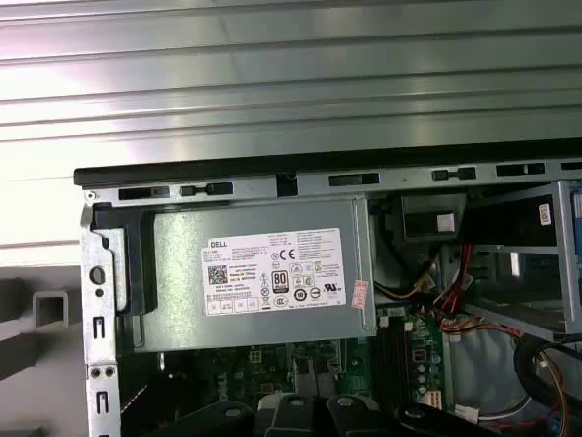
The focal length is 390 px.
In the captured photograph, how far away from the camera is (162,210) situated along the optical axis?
213 mm

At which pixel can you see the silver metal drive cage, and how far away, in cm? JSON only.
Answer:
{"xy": [520, 282], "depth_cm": 36.7}

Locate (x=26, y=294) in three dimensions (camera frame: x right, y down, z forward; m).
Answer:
(-0.251, 0.072, 0.359)

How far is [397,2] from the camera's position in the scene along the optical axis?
1.297 ft

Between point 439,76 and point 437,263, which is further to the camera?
point 439,76

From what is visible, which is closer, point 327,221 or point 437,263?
point 327,221

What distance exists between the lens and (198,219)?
0.704ft

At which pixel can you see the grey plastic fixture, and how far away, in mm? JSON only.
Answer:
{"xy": [51, 305], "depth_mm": 334}

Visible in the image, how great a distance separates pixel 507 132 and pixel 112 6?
0.412 meters

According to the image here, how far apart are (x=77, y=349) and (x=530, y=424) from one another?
429mm

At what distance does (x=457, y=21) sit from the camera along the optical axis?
39.7cm

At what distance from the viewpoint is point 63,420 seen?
1.155 feet

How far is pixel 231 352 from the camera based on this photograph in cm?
34.7

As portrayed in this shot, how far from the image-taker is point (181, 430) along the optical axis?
0.092 metres

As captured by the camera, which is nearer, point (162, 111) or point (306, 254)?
point (306, 254)

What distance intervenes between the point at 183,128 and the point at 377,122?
0.190m

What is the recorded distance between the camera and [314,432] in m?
0.092

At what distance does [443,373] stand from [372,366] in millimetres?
68

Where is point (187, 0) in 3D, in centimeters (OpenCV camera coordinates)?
(-10.3, -21.7, 38.7)
